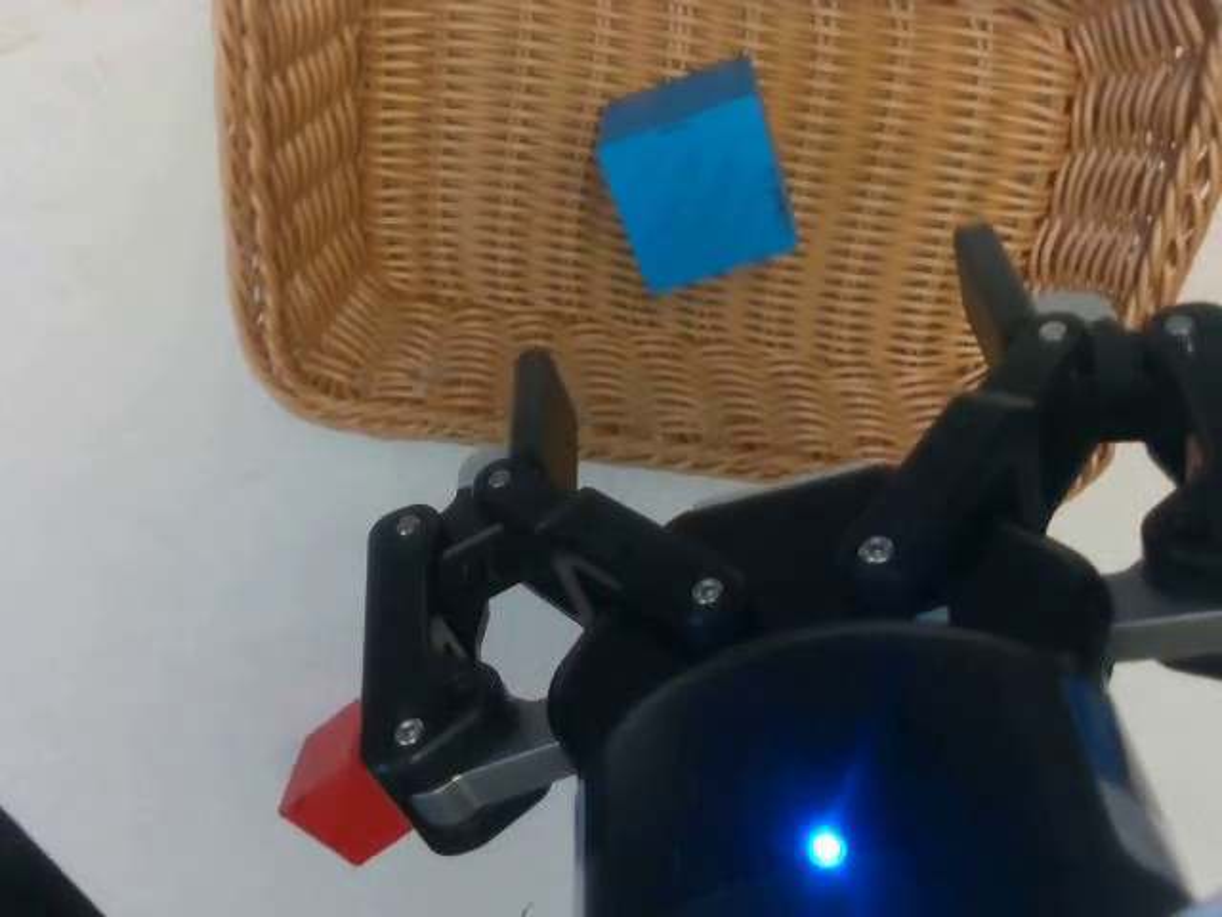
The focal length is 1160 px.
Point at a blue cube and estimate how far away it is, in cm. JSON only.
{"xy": [690, 163], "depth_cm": 34.5}
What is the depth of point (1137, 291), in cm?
37.7
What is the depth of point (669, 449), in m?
0.41
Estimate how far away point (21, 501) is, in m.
0.51
